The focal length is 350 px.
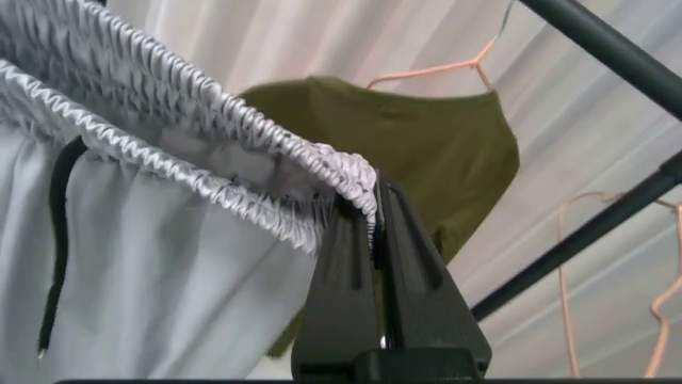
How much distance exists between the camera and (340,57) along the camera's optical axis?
1.034 m

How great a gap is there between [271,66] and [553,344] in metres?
1.329

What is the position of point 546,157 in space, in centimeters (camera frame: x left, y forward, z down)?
(-57.4, 94.9, -9.6)

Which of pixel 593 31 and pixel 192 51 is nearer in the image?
pixel 593 31

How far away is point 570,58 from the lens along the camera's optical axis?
2.758 ft

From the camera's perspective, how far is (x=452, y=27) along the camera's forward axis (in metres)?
0.898

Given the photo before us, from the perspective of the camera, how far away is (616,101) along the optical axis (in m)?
0.846

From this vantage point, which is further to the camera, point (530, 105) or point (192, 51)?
point (192, 51)

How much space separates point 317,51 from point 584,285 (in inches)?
43.09

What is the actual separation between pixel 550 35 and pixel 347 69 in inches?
20.94

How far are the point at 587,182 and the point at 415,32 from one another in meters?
0.631

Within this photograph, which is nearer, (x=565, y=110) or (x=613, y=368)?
(x=565, y=110)

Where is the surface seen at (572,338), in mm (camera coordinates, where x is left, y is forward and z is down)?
(-771, 1123, 484)

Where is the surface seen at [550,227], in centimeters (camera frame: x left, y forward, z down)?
(-63.6, 102.9, 10.8)

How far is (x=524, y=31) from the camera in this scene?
848 mm

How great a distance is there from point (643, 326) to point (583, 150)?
0.601m

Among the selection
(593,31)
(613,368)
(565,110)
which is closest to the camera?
(593,31)

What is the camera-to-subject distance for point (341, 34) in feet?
3.298

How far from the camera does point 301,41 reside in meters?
1.059

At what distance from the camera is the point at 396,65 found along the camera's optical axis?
0.986 meters

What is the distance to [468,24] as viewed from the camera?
88.2cm

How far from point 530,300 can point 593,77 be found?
703 mm

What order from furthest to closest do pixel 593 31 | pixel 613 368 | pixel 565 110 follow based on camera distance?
pixel 613 368 → pixel 565 110 → pixel 593 31
